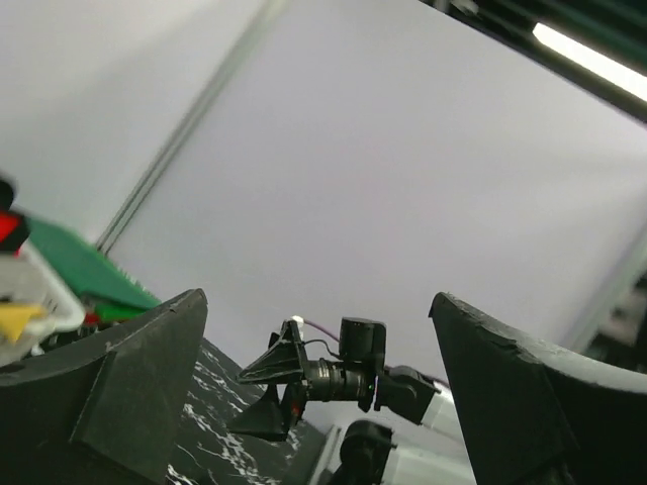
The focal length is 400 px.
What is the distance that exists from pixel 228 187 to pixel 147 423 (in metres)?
0.91

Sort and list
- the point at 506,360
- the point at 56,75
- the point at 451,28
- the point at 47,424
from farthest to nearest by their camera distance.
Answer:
the point at 451,28
the point at 56,75
the point at 506,360
the point at 47,424

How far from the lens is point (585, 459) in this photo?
0.06 m

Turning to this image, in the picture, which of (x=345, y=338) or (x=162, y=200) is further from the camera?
(x=162, y=200)

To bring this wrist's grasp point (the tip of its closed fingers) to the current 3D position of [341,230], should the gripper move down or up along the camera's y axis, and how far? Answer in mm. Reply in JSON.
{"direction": "up", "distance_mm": 55}

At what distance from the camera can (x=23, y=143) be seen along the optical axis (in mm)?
705

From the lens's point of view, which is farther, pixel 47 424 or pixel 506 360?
pixel 506 360

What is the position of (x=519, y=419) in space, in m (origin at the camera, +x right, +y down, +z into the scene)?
(0.042, 0.037, 0.084)

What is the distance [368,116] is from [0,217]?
28.24 inches

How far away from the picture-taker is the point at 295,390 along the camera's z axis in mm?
516

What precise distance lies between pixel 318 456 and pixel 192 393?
255 millimetres

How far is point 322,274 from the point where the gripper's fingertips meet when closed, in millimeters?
769

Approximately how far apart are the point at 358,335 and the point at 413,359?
0.35 meters

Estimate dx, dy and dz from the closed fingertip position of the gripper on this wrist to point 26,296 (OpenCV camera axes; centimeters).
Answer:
(-30.4, 3.2, 25.0)

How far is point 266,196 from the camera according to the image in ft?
3.13

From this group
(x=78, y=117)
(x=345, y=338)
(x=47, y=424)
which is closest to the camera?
(x=47, y=424)

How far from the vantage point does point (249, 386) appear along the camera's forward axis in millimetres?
772

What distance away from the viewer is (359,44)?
3.053 feet

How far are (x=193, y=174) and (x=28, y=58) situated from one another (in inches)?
16.10

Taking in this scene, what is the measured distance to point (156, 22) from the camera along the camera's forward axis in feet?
2.53

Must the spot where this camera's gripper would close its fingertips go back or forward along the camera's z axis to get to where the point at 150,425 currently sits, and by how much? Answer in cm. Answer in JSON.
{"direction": "back", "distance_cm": 4.7}

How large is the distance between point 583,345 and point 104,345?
949 mm

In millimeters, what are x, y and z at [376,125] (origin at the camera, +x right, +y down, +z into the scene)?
(120, -280, 913)

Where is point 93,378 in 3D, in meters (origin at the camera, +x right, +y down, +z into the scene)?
(-0.046, 0.026, 0.077)

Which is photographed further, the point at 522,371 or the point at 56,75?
the point at 56,75

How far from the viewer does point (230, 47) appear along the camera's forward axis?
0.98 metres

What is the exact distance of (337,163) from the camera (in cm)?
92.6
